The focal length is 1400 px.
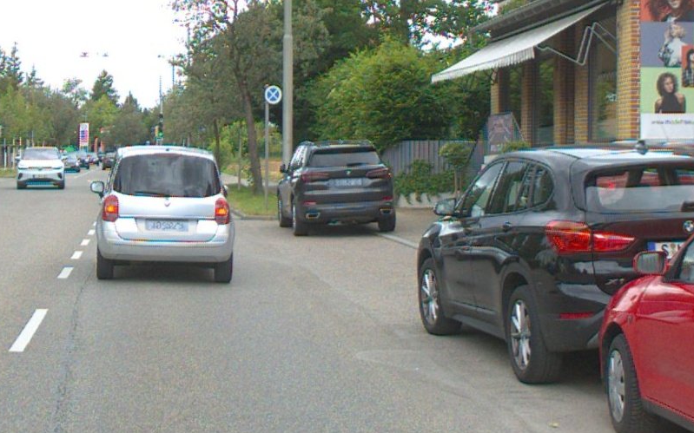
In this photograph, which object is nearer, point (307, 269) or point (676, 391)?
point (676, 391)

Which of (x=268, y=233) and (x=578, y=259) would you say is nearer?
(x=578, y=259)

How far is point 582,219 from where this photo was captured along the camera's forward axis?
31.4 feet

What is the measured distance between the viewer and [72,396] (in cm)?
862

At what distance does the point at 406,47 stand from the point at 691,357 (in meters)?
38.7

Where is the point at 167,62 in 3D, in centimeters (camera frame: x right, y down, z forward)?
(-701, -572, 5425)

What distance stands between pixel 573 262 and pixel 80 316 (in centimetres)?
523

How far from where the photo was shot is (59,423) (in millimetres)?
7785

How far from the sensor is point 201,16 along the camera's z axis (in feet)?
133

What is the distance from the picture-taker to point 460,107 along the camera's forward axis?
39686 millimetres

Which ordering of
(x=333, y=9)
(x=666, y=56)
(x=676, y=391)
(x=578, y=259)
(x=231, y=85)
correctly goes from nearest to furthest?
(x=676, y=391) < (x=578, y=259) < (x=666, y=56) < (x=333, y=9) < (x=231, y=85)

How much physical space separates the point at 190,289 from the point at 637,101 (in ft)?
43.7

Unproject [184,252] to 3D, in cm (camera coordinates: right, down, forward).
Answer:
(-185, 39, 1590)

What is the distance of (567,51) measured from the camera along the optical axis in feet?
101

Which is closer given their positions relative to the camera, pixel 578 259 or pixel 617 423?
pixel 617 423

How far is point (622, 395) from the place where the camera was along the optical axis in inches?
333

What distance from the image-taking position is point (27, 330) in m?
11.7

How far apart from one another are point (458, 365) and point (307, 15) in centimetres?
3747

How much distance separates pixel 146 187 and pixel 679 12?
45.7 feet

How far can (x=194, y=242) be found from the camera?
1587cm

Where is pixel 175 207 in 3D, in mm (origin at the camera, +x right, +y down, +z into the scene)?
(-1961, -92, 15882)

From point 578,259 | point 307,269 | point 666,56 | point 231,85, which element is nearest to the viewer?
point 578,259

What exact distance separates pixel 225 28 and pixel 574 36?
1411 cm
